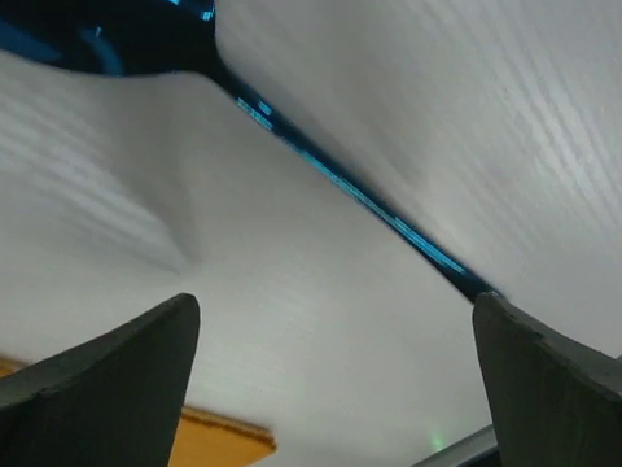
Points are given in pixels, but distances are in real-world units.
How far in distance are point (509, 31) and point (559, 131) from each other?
40 mm

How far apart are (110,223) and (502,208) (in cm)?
11.8

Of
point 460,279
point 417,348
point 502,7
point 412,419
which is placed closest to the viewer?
point 502,7

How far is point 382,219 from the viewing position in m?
0.156

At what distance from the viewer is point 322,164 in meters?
0.137

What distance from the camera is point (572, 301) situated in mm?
211

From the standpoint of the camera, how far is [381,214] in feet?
0.501

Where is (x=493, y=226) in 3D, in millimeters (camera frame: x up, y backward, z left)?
(2, -167, -61)

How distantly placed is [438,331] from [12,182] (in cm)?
15.7

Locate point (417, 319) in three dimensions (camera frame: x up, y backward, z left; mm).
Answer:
(-34, -198, -42)

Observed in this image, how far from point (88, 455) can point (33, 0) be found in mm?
83

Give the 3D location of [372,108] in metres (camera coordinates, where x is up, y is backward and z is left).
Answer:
(0.032, -0.128, -0.016)

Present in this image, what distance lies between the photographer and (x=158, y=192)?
134 mm

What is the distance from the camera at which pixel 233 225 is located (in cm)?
14.7

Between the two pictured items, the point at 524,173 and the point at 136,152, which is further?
the point at 524,173

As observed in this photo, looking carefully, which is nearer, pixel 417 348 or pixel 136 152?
pixel 136 152

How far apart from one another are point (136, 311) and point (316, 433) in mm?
126

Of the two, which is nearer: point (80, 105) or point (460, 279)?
point (80, 105)

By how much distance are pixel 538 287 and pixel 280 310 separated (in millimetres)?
104

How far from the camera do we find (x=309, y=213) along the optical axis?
14.9cm

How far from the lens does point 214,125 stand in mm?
123

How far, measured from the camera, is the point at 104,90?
0.370 feet

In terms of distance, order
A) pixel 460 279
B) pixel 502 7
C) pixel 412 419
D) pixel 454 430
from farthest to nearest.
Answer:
pixel 454 430 > pixel 412 419 > pixel 460 279 > pixel 502 7
